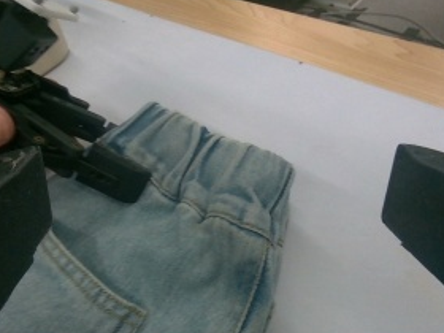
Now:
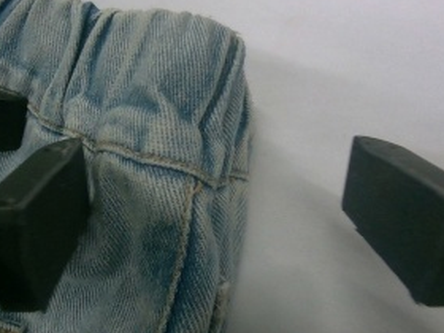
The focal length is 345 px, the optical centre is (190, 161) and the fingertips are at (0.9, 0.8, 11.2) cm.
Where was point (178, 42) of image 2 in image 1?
[263, 166]
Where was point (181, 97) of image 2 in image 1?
[262, 196]
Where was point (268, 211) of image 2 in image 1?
[293, 267]
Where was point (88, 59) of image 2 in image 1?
[201, 160]
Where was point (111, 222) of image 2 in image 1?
[216, 256]
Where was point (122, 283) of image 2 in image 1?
[215, 291]
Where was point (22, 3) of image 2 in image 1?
[162, 118]
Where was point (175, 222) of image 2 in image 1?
[257, 260]
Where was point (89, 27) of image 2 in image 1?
[203, 141]
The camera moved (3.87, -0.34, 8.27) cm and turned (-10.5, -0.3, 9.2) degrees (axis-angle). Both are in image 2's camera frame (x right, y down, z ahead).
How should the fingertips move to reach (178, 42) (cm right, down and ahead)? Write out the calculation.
Same point in image 1: (263, 166)
Lens distortion: small
With the camera's turn undone = (263, 166) rotated by (10.5, 0.3, -9.2) degrees = (261, 90)
Disparity in x = 261 − 178 = 83 px
Pixels from centre = 261 − 190 = 71 px
Depth = (focal length × move right − pixels from centre × move ahead) / disparity = (345 × 3.87 − 71 × 8.27) / 83 = (1335.15 − 587.17) / 83 = 747.98 / 83 = 9.0 cm
Right of the camera = (x − centre x) × depth / focal length = (178 − 190) × 9.0 / 345 = -0.3 cm
Down from the camera = (y − centre y) × depth / focal length = (42 − 161) × 9.0 / 345 = -3.1 cm
Offset = (right, down, depth) − fingertips = (-0.3, -3.1, 9.0) − (0.9, 0.8, 11.2) = (-1.2, -3.9, -2.2) cm
Between the fingers? no
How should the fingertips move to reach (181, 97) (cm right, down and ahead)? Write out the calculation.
Same point in image 1: (262, 196)
Lens distortion: small
With the camera's turn undone = (262, 196) rotated by (10.5, 0.3, -9.2) degrees = (264, 121)
Disparity in x = 264 − 181 = 83 px
Pixels from centre = 264 − 190 = 74 px
Depth = (focal length × move right − pixels from centre × move ahead) / disparity = (345 × 3.87 − 74 × 8.27) / 83 = (1335.15 − 611.98) / 83 = 723.17 / 83 = 8.7 cm
Right of the camera = (x − centre x) × depth / focal length = (181 − 190) × 8.7 / 345 = -0.2 cm
Down from the camera = (y − centre y) × depth / focal length = (97 − 161) × 8.7 / 345 = -1.6 cm
Offset = (right, down, depth) − fingertips = (-0.2, -1.6, 8.7) − (0.9, 0.8, 11.2) = (-1.1, -2.4, -2.5) cm
Between the fingers? no
